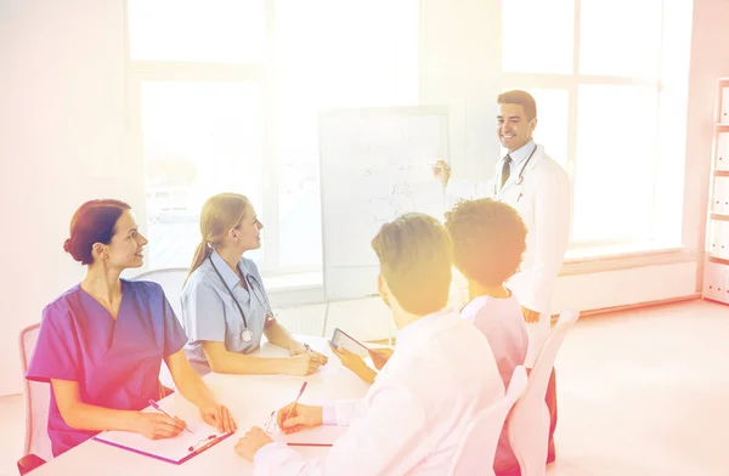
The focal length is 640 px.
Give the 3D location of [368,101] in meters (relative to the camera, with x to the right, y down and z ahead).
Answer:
(0.03, -0.96, 4.52)

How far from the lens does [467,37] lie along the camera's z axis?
4441 mm

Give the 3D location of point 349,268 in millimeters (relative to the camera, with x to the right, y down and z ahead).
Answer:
(-83, 169, 3480)

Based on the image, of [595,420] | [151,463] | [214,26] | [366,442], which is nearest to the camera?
[366,442]

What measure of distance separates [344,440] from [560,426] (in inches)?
94.8

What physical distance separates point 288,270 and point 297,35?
5.15 ft

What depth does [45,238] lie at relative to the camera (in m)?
3.52

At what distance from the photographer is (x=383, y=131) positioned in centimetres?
347

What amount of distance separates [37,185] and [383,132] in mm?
1893

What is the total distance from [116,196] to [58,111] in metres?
0.54

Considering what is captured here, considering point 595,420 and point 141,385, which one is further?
point 595,420

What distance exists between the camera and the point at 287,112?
4.26 meters

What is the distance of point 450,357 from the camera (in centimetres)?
120

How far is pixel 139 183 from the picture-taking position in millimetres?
3648

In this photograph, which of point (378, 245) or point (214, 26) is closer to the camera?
point (378, 245)

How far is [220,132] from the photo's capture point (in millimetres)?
4152

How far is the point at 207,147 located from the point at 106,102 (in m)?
0.75

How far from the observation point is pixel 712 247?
564 centimetres

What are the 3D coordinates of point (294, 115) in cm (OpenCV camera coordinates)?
(-47, -82, 428)

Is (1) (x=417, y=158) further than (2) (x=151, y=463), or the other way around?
(1) (x=417, y=158)

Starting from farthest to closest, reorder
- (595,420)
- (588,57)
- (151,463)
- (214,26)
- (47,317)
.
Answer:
1. (588,57)
2. (214,26)
3. (595,420)
4. (47,317)
5. (151,463)

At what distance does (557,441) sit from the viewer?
310 centimetres

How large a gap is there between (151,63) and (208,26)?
1.50ft
